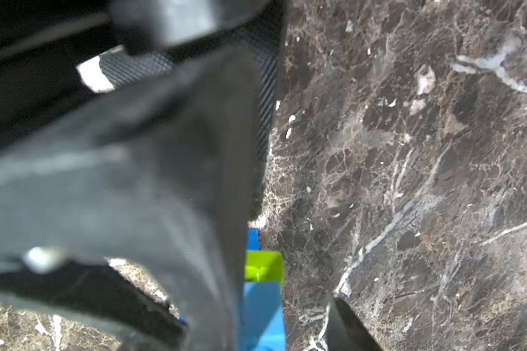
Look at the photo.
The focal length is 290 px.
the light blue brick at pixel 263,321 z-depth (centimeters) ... 9
